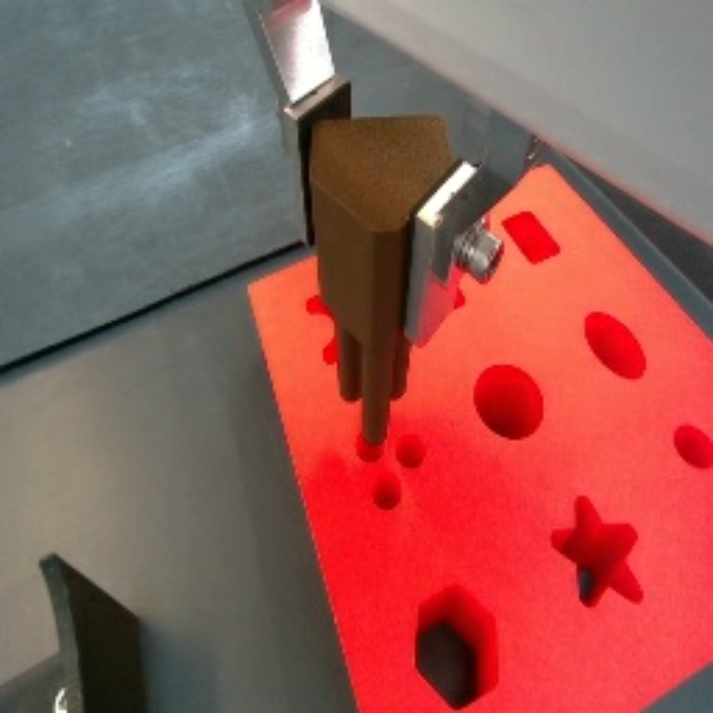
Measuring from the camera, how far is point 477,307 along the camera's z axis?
255mm

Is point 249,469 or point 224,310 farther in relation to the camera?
point 224,310

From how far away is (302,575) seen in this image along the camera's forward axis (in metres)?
0.24

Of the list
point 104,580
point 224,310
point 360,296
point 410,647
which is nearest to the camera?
point 360,296

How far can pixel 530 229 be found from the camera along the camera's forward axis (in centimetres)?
29.4

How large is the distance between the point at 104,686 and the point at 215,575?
6.7cm

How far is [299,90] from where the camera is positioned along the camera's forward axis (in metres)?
0.13

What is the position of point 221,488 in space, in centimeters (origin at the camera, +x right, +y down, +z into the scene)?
(-7.8, 6.1, 26.5)

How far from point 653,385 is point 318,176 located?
0.658 ft

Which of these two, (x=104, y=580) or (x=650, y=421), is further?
(x=104, y=580)

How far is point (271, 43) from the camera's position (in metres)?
0.12

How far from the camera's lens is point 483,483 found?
205mm

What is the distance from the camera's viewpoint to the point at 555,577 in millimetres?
183

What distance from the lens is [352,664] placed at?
17.3 centimetres

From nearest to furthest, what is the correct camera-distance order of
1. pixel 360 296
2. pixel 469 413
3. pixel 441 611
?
pixel 360 296, pixel 441 611, pixel 469 413

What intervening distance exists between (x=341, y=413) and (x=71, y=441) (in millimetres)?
190

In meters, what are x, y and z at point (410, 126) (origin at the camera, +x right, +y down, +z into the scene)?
(0.019, -0.051, 0.129)

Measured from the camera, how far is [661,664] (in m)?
0.17

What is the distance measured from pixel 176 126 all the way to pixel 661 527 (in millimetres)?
359

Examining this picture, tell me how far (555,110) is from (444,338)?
7.07 inches

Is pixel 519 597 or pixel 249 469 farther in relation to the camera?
pixel 249 469

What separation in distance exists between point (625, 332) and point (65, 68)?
0.40m

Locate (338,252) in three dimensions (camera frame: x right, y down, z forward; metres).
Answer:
(-0.003, -0.024, 0.131)
